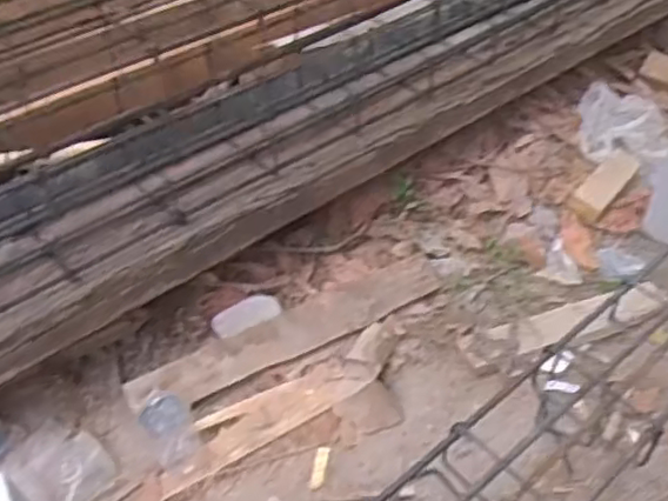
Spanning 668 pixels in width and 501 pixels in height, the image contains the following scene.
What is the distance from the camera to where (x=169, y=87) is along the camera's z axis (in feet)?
3.23

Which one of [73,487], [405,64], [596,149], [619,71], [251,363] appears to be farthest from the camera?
[619,71]

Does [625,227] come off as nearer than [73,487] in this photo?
No

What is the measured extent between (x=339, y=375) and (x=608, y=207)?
0.56 metres

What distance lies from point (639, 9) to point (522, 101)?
0.979 ft

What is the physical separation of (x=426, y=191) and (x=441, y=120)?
124 millimetres

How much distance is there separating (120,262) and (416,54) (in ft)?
1.80

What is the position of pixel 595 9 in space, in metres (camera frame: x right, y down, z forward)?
(0.468, -0.430, 1.305)

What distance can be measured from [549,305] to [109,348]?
25.21 inches

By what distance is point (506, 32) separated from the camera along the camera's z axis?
1199 millimetres

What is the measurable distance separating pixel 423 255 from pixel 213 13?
1.508ft

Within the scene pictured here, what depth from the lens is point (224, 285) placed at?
104.9 centimetres

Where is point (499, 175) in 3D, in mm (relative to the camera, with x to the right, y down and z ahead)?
(278, -126, 1226)

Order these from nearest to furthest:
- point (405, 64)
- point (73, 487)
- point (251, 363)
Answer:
1. point (73, 487)
2. point (251, 363)
3. point (405, 64)

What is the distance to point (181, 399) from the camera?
0.94 m

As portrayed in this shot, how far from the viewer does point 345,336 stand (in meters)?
1.01

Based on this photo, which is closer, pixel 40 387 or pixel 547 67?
pixel 40 387

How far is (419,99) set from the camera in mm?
1098

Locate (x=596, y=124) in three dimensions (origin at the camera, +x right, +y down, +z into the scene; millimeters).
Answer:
(467, -224, 1295)

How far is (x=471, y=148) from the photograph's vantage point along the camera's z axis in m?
1.25

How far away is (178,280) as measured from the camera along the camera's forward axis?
3.042 ft

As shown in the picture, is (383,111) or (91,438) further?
(383,111)

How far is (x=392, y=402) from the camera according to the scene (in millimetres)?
941
